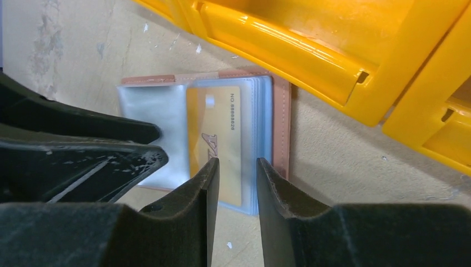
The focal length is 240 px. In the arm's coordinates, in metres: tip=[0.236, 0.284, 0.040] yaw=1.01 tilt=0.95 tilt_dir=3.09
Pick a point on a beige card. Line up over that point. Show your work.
Beige card: pixel (213, 102)
Going straight down, the gripper lands at: (251, 158)
Error right in the picture ≈ -0.031 m
Error up in the picture ≈ 0.037 m
Picture right, in the arm's axes = (cos(yaw), sin(yaw)) = (cos(1.01), sin(1.01)) = (0.532, 0.847)
Picture up, in the arm's axes = (-sin(yaw), cos(yaw)) = (-0.847, 0.532)
Move = error right · picture right + error up · picture up = -0.031 · (0.532, 0.847) + 0.037 · (-0.847, 0.532) = (-0.048, -0.007) m
Target = tip + move = (0.236, 0.284) + (-0.048, -0.007) = (0.188, 0.277) m
Distance to move = √((-0.048)² + (-0.007)²) = 0.049 m
Lined up to begin with (within 0.02 m)? 0.049 ≥ 0.02, so no
